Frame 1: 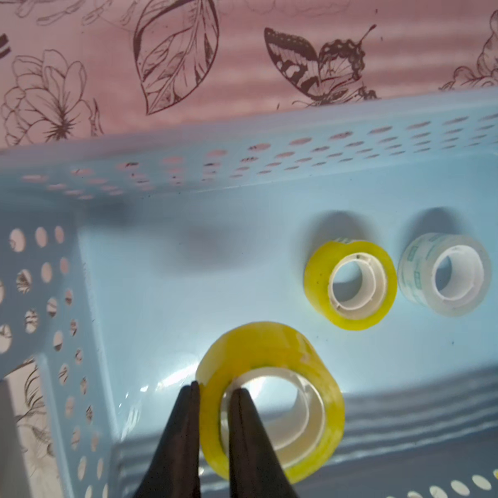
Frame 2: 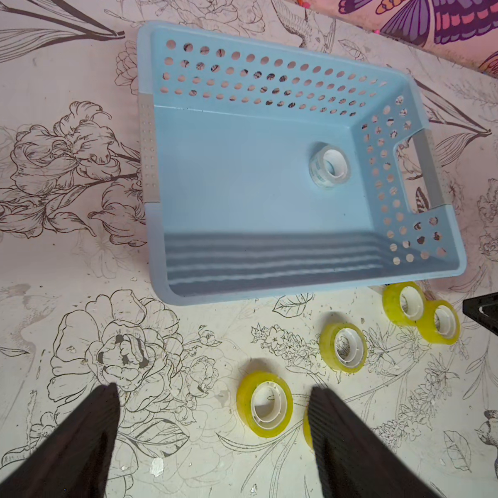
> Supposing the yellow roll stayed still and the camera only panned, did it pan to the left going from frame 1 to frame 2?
no
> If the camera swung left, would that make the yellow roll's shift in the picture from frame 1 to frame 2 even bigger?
no
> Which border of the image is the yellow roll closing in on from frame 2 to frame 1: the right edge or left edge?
right edge
